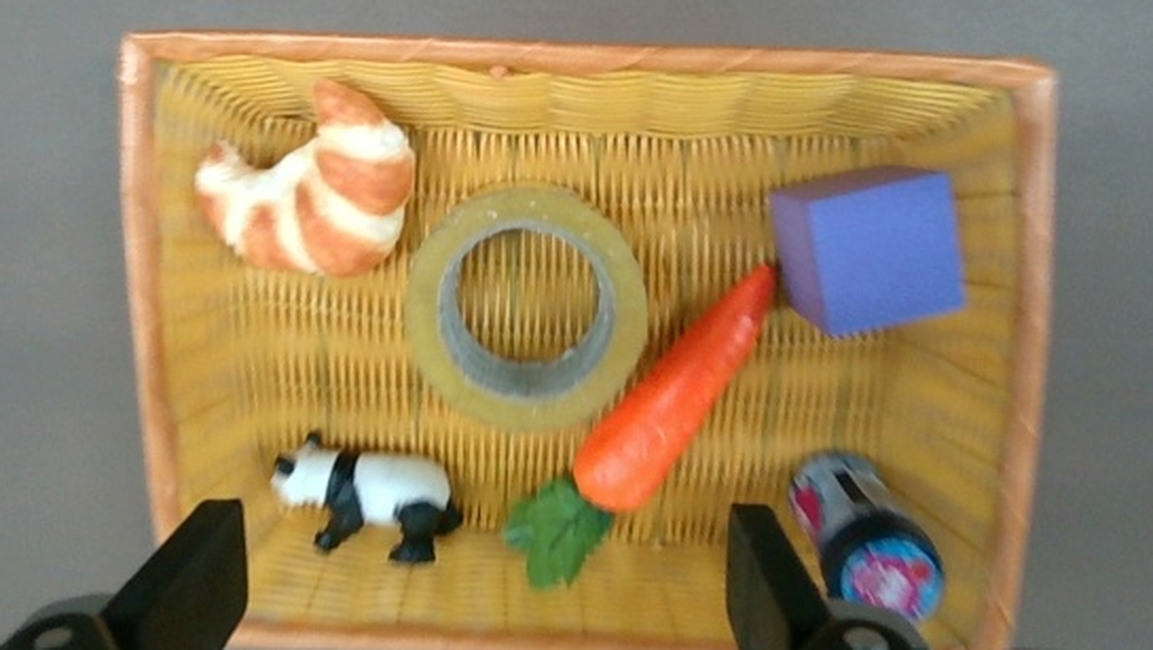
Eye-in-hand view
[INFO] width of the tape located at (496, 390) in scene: 11 cm.
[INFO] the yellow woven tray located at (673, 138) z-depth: 40 cm.
